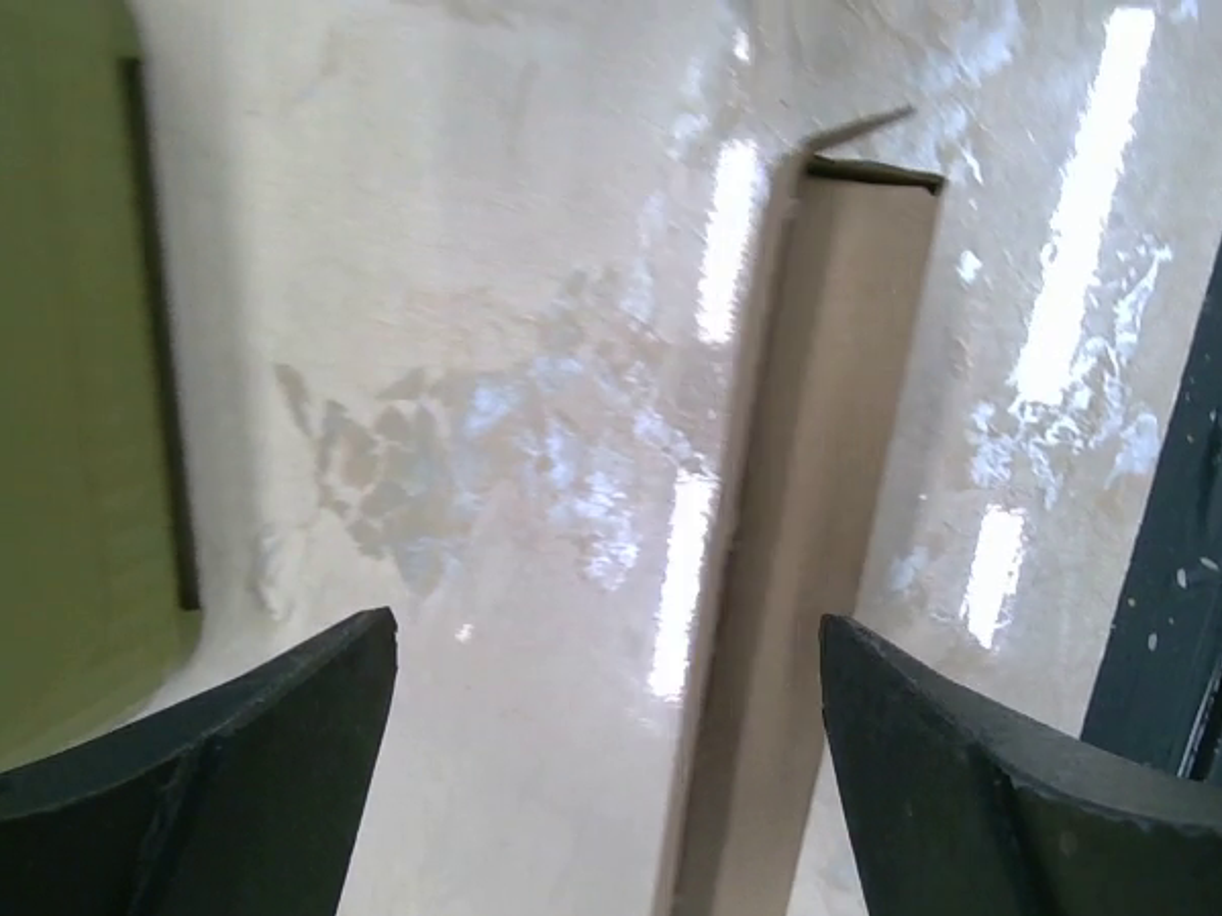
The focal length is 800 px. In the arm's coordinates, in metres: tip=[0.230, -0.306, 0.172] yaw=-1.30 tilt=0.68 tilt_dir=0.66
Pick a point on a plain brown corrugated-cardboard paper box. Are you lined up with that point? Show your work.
Plain brown corrugated-cardboard paper box: pixel (845, 225)
Going straight down, the gripper lands at: (743, 475)
Error right in the picture ≈ 0.038 m
Error up in the picture ≈ 0.074 m
Picture right, in the arm's axes = (cos(yaw), sin(yaw)) = (cos(-1.30), sin(-1.30)) = (0.267, -0.964)
Picture up, in the arm's axes = (-sin(yaw), cos(yaw)) = (0.964, 0.267)
Move = error right × picture right + error up × picture up = 0.038 × (0.267, -0.964) + 0.074 × (0.964, 0.267) = (0.081, -0.017) m
Goal = tip + move = (0.230, -0.306) + (0.081, -0.017) = (0.311, -0.323) m
Length of the move = √(0.081² + (-0.017)²) = 0.083 m
Lined up (within 0.02 m)? 0.083 ≥ 0.02, so no
